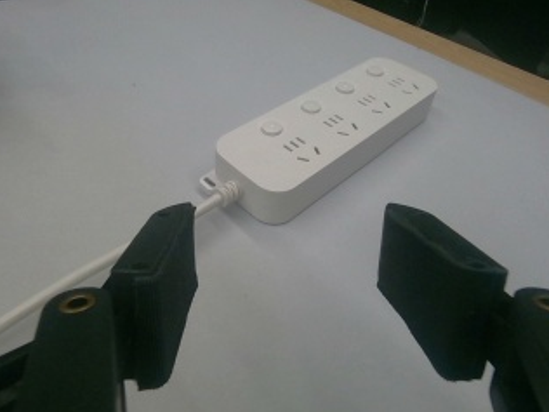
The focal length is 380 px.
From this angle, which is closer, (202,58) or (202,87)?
(202,87)

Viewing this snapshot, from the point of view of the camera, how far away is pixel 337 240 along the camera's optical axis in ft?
0.813

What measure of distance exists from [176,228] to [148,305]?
2.2 centimetres

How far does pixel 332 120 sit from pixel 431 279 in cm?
21.4

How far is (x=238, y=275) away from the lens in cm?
22.2

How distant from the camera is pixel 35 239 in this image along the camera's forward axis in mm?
223

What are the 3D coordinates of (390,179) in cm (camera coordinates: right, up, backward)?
(8.6, 2.0, -29.2)

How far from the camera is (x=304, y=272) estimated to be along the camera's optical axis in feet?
0.752

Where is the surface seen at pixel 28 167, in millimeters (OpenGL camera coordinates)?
(-181, 28, -263)

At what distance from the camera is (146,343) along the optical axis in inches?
2.69

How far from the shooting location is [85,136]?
29.3 centimetres

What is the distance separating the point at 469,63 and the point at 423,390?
1.328ft

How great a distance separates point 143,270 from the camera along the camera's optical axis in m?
0.069

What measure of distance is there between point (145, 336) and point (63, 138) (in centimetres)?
27.5

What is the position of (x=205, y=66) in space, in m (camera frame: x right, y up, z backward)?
(-0.070, 0.142, -0.380)

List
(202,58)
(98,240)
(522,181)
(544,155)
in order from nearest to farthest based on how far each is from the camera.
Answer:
(98,240), (522,181), (544,155), (202,58)

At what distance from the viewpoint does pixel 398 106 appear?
0.300 metres

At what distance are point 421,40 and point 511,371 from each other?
51.4 centimetres

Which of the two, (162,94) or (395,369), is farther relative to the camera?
(162,94)

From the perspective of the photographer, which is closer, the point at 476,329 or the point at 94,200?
the point at 476,329

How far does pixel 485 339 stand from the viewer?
0.075 metres

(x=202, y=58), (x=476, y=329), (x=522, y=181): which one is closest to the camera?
(x=476, y=329)

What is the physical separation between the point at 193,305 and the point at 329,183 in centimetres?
12.3
